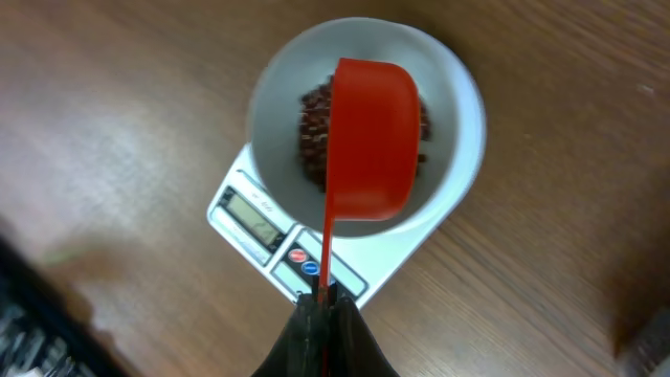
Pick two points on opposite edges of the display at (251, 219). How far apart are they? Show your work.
True size ≈ 5.0 cm
Edge pixels: (230, 199), (272, 239)
Size in the image = √((272 − 230)² + (239 − 199)²) = 58 px
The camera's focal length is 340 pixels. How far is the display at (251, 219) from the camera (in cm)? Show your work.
Depth = focal length × true size ÷ size in the image = 340 × 5.0 ÷ 58 = 29.3 cm
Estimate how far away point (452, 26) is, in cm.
24.6
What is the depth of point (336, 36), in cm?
19.1
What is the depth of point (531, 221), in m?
0.240
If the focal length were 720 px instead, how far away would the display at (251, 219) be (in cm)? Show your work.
Depth = focal length × true size ÷ size in the image = 720 × 5.0 ÷ 58 = 62.1 cm
